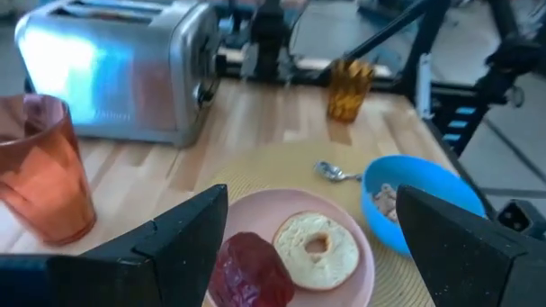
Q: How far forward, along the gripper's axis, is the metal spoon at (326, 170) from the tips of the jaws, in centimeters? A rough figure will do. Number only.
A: 35
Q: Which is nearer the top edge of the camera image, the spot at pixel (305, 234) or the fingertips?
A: the fingertips
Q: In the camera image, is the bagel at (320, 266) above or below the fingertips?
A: below
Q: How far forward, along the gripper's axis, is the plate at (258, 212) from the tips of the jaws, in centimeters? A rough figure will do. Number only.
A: 24
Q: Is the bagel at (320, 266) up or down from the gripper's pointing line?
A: down
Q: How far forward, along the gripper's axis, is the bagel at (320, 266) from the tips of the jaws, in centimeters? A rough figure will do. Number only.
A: 16
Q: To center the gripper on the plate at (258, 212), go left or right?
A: left
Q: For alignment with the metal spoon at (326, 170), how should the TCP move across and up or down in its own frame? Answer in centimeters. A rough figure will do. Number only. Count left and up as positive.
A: [-5, -15]
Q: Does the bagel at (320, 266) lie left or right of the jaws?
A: right
